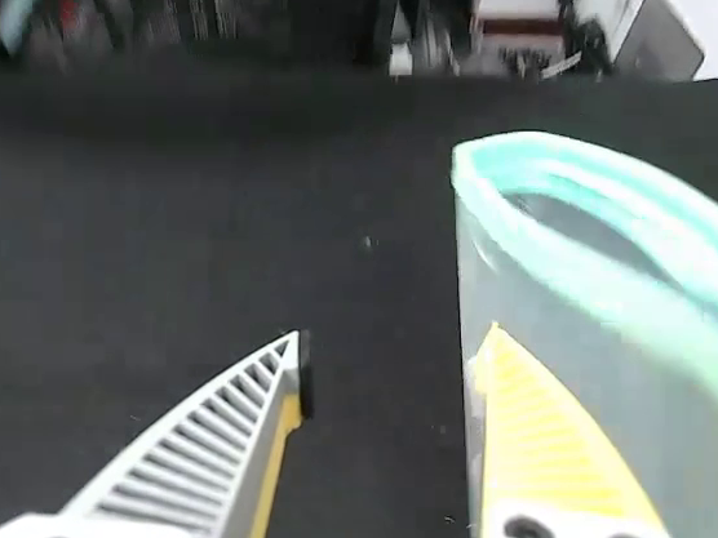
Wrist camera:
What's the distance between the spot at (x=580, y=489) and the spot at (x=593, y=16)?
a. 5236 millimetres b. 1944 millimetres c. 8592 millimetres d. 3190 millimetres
b
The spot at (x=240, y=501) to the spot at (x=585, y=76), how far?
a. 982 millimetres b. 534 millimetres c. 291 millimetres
b
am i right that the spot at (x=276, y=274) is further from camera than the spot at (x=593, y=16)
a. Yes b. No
b
